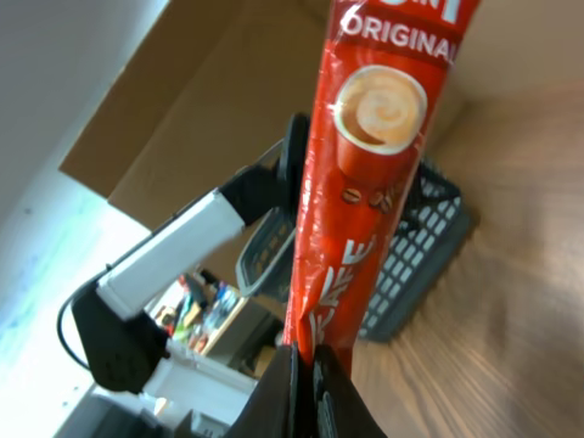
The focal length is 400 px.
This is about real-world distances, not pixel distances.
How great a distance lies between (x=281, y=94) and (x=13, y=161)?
75.86 inches

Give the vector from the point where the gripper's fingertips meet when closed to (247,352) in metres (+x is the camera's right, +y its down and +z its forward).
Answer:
(-0.260, 0.746, 2.226)

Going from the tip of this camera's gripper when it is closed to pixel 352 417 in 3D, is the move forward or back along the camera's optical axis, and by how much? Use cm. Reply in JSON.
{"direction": "back", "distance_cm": 3.5}

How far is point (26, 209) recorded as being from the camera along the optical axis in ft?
7.49

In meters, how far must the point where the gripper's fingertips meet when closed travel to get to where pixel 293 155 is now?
0.39

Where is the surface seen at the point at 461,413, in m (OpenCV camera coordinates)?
(0.226, 0.258, 0.512)

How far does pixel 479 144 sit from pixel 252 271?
22.84 inches

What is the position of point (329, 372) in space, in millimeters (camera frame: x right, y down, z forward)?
(7, 30, 76)

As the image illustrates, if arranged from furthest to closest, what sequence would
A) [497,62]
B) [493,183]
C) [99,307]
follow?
1. [497,62]
2. [493,183]
3. [99,307]

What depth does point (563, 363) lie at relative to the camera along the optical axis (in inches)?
17.24

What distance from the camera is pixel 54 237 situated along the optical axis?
2.35m

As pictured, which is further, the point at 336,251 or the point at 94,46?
the point at 94,46

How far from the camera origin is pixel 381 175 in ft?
0.25

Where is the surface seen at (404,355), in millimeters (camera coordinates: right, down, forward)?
(195, 236, 672)

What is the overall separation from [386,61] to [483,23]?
0.86 meters

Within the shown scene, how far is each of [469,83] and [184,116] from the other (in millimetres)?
719

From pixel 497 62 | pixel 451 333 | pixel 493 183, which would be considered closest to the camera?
pixel 451 333

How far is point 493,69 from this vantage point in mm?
862

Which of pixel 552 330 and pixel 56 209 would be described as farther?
pixel 56 209

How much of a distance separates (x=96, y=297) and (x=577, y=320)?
0.55 m

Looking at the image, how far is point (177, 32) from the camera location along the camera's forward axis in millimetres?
949

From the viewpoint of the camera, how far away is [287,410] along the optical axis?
0.211 ft

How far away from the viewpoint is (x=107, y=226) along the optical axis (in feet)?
7.90

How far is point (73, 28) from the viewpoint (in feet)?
6.99

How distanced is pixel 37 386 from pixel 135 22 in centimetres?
229.1

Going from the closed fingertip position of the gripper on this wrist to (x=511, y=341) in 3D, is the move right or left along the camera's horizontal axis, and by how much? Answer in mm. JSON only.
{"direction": "right", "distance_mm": 290}
